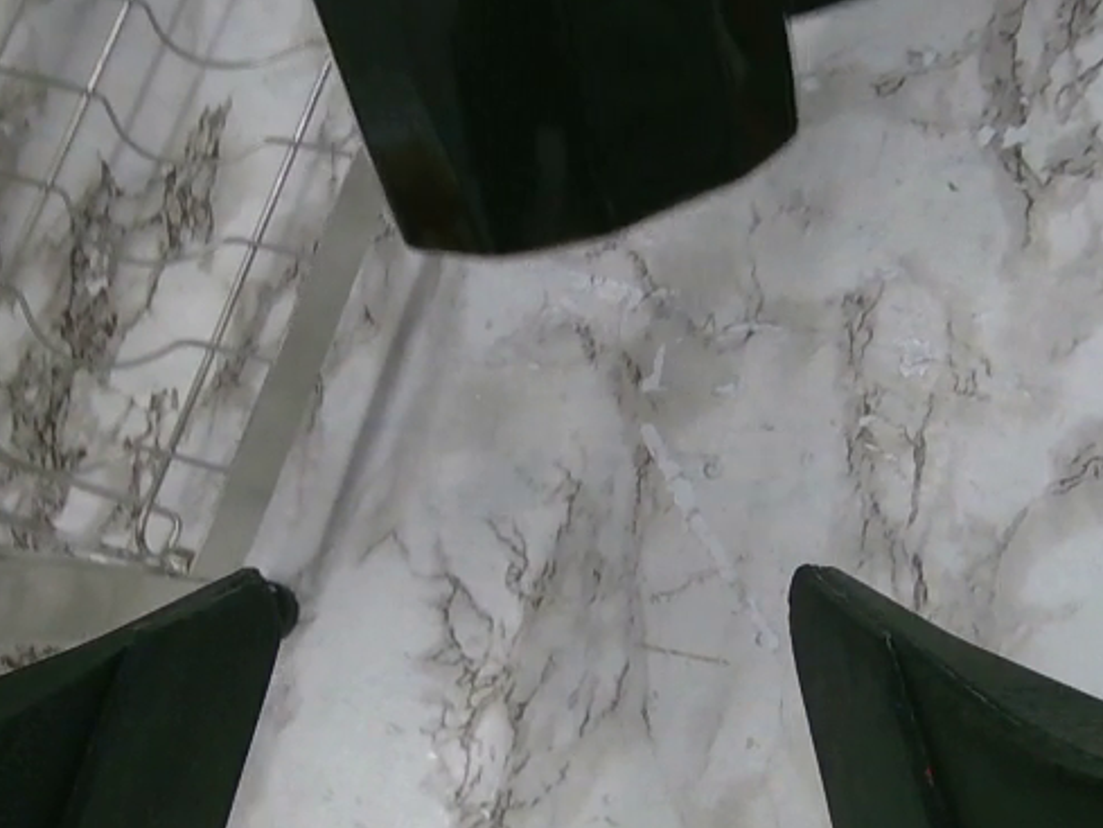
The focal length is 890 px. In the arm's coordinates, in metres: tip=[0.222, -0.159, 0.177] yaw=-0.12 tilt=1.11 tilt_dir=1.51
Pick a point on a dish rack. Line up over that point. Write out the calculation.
Dish rack: pixel (102, 118)
Going straight down, the gripper lands at: (605, 641)
Offset right in the picture ≈ -0.203 m
Offset up in the picture ≈ 0.215 m
Picture right, in the arm's axes = (cos(yaw), sin(yaw)) = (cos(-0.12), sin(-0.12)) = (0.993, -0.120)
Picture up, in the arm's axes = (-sin(yaw), cos(yaw)) = (0.120, 0.993)
Move = offset right × picture right + offset up × picture up = -0.203 × (0.993, -0.120) + 0.215 × (0.120, 0.993) = (-0.176, 0.238) m
Target = tip + move = (0.222, -0.159) + (-0.176, 0.238) = (0.046, 0.079) m
Distance to move = √((-0.176)² + 0.238²) = 0.296 m
Lined up before moving (within 0.02 m)? 0.296 ≥ 0.02, so no
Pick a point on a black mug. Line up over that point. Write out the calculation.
Black mug: pixel (553, 82)
Going straight down, the gripper lands at: (605, 641)
Offset right in the picture ≈ 0.008 m, after correcting for the viewing angle (in raw pixels, the point is left of the landing spot)
Offset up in the picture ≈ 0.072 m
Picture right, in the arm's axes = (cos(yaw), sin(yaw)) = (cos(-0.12), sin(-0.12)) = (0.993, -0.120)
Picture up, in the arm's axes = (-sin(yaw), cos(yaw)) = (0.120, 0.993)
Move = offset right × picture right + offset up × picture up = 0.008 × (0.993, -0.120) + 0.072 × (0.120, 0.993) = (0.017, 0.071) m
Target = tip + move = (0.222, -0.159) + (0.017, 0.071) = (0.239, -0.088) m
Distance to move = √(0.017² + 0.071²) = 0.073 m
Lined up before moving (within 0.02 m)? 0.073 ≥ 0.02, so no
